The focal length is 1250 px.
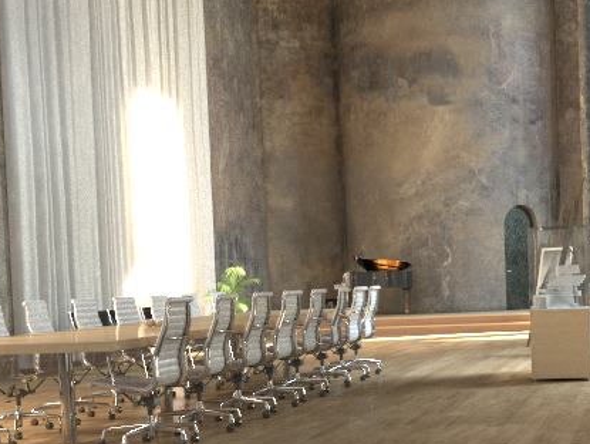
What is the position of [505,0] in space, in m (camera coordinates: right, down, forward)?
(4.55, -4.72, 27.45)

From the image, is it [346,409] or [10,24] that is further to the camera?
[10,24]

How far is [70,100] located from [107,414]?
8.87 metres

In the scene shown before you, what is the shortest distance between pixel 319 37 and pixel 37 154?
41.6ft

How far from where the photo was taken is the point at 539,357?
12.3 m

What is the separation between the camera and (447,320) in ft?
81.4

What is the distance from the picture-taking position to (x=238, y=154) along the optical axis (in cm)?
2680

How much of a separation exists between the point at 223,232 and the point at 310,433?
16.8m

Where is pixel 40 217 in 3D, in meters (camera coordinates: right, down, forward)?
(-3.52, -0.04, 17.71)

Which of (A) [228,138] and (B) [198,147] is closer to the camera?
(B) [198,147]

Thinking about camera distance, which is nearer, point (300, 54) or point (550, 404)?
point (550, 404)

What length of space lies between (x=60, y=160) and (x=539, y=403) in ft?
33.3

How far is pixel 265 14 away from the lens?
28.7m

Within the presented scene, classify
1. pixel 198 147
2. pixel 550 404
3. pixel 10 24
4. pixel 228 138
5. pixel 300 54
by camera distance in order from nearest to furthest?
pixel 550 404 < pixel 10 24 < pixel 198 147 < pixel 228 138 < pixel 300 54

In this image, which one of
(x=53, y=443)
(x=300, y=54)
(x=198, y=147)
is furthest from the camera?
(x=300, y=54)

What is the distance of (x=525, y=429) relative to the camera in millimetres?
8545

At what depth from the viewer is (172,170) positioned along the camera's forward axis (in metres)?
22.7

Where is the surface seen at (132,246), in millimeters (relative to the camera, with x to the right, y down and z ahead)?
(-2630, 427, 20626)

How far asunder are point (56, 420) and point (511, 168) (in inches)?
715

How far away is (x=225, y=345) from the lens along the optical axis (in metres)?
9.60

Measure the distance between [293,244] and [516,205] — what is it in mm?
5102

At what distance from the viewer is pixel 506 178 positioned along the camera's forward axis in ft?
89.3

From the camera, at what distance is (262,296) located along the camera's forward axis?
10.2 m
